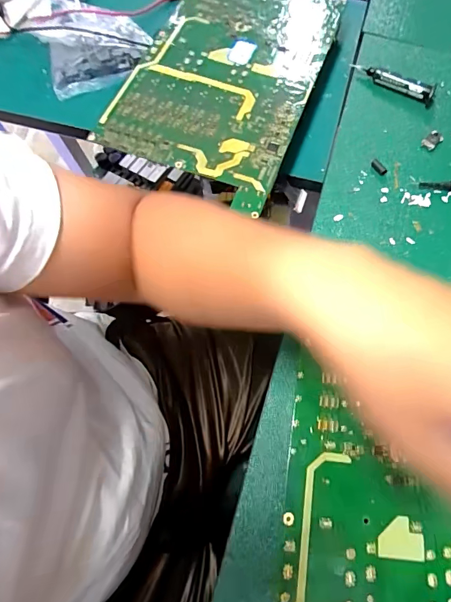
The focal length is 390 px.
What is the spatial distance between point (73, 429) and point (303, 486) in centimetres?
18.4

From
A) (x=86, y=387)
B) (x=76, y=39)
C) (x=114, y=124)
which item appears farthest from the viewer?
(x=76, y=39)

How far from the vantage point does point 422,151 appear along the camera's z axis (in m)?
0.427

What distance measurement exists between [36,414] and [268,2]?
0.540 meters

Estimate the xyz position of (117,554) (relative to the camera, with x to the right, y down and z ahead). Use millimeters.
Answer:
(-85, 221, 380)

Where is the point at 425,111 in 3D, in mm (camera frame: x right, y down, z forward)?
(257, -241, 449)

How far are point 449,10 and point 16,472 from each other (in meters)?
0.785

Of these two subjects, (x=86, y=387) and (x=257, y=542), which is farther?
(x=86, y=387)

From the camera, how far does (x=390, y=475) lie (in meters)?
0.280

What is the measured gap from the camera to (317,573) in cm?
26.3

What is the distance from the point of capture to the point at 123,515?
37.9 cm

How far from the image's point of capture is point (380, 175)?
422mm

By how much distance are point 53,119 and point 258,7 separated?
0.293 meters

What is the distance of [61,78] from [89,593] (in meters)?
0.549

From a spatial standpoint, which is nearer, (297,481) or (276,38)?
(297,481)

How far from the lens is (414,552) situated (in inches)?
10.15

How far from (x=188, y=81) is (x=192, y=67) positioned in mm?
24

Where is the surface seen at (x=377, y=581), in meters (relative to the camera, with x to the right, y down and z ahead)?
(0.106, 0.186, 0.254)

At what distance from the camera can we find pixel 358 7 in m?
0.521

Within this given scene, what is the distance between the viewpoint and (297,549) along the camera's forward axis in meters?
0.272

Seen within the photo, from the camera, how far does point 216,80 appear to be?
1.496ft

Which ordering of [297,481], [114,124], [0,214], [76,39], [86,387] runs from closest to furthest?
[0,214] < [297,481] < [86,387] < [114,124] < [76,39]

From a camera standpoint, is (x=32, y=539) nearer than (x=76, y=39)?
Yes
